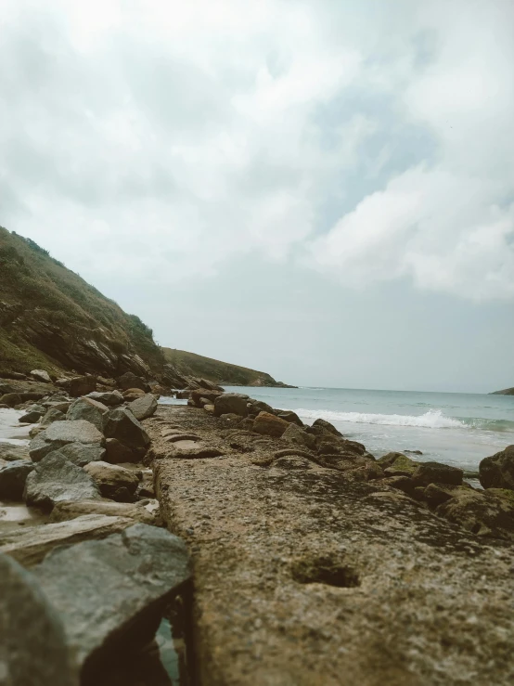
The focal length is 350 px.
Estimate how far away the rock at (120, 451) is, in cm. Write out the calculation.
Endpoints: (104, 456), (136, 456)
True size ≈ 35.5 cm
Size in pixels = 136 - 104 = 32 px
Distance from the camera = focal length × true size / size in pixels = 350 × 35.5 / 32 = 388.3 cm
